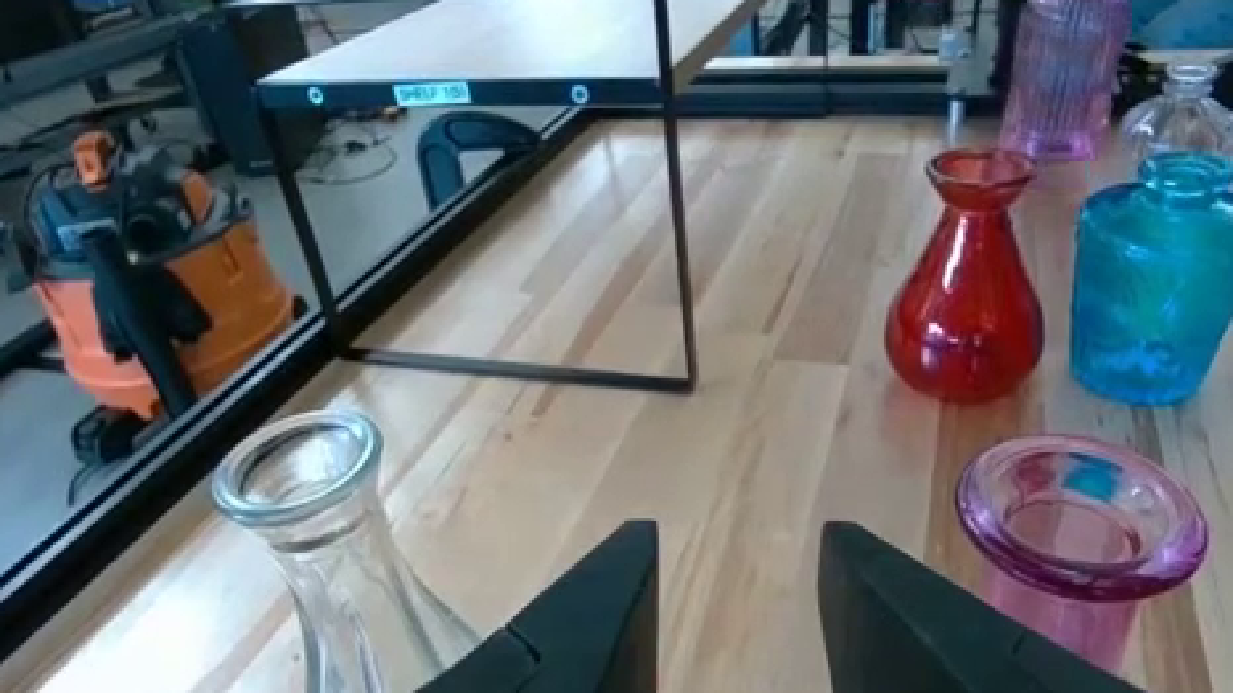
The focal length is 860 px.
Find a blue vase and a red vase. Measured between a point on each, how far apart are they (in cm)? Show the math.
Blue vase: pixel (1176, 234), depth ≈ 33.1 cm
Red vase: pixel (964, 329), depth ≈ 36.6 cm
Offset in the image plane ≈ 7.9 cm
Depth offset = 36.6 − 33.1 = 3.5 cm
Straight-line distance = √(offset in the image plane² + depth offset²) = √(7.9² + 3.5²) = 8.6 cm
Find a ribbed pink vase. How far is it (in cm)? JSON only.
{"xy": [1080, 519], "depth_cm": 12.9}
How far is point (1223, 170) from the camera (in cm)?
33.8
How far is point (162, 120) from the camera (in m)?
3.611
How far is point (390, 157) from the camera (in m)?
3.427
